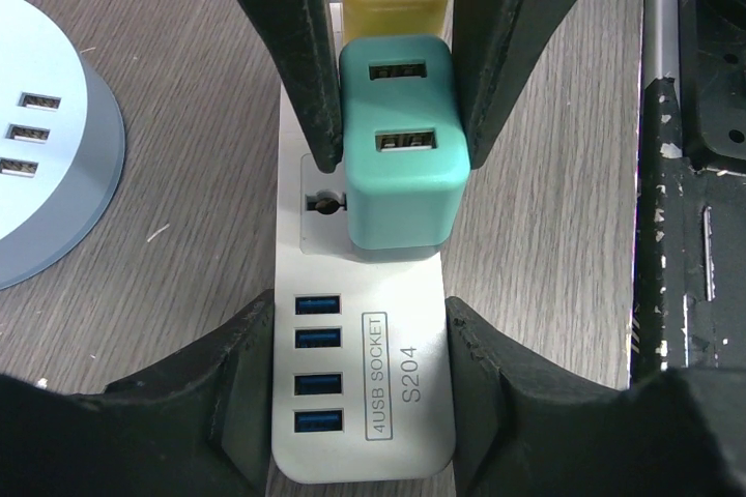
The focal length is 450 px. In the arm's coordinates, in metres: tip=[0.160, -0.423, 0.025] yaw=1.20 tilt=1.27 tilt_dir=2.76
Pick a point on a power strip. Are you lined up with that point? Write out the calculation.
Power strip: at (362, 387)
Spot straight below the gripper: (362, 304)
Gap right in the picture ≈ 0.000 m
Gap up in the picture ≈ -0.029 m
Picture right, in the arm's axes = (cos(yaw), sin(yaw)) = (cos(1.20), sin(1.20)) = (0.362, 0.932)
Picture up, in the arm's axes = (-sin(yaw), cos(yaw)) = (-0.932, 0.362)
Move = gap right × picture right + gap up × picture up = 0.000 × (0.362, 0.932) + (-0.029) × (-0.932, 0.362) = (0.027, -0.010) m
Goal = tip + move = (0.160, -0.423) + (0.027, -0.010) = (0.187, -0.433) m
Distance to move = √(0.027² + (-0.010)²) = 0.029 m
Lined up (within 0.02 m)? 0.029 ≥ 0.02, so no
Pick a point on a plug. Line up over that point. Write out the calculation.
Plug: at (404, 142)
Spot straight below the gripper: (362, 304)
Gap right in the picture ≈ 0.009 m
Gap up in the picture ≈ 0.016 m
Picture right, in the arm's axes = (cos(yaw), sin(yaw)) = (cos(1.20), sin(1.20)) = (0.362, 0.932)
Picture up, in the arm's axes = (-sin(yaw), cos(yaw)) = (-0.932, 0.362)
Move = gap right × picture right + gap up × picture up = 0.009 × (0.362, 0.932) + 0.016 × (-0.932, 0.362) = (-0.012, 0.014) m
Goal = tip + move = (0.160, -0.423) + (-0.012, 0.014) = (0.148, -0.409) m
Distance to move = √((-0.012)² + 0.014²) = 0.018 m
Lined up to begin with (within 0.02 m)? 0.018 < 0.02, so yes
